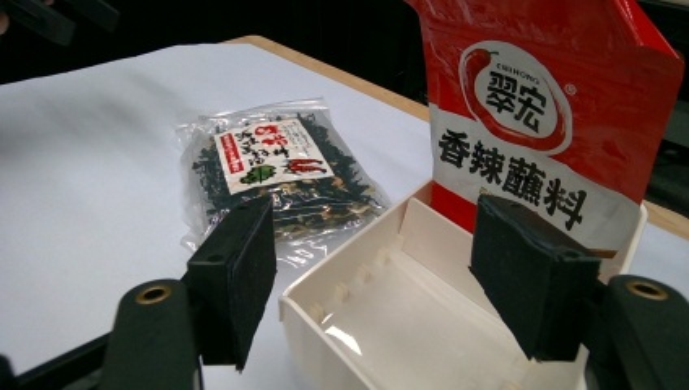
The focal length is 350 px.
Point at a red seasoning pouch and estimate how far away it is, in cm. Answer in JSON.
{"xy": [553, 73], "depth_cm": 17.5}
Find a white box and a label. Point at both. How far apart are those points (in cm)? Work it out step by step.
White box: pixel (394, 325), depth ≈ 25.6 cm
Label: pixel (268, 151), depth ≈ 36.7 cm
Offset across the image ≈ 18.1 cm
Depth offset = 36.7 - 25.6 = 11.1 cm
Straight-line distance = √(offset across the image² + depth offset²) = √(18.1² + 11.1²) = 21.2 cm
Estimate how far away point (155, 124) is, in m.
0.439
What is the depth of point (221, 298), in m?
0.068
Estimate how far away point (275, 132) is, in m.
0.400
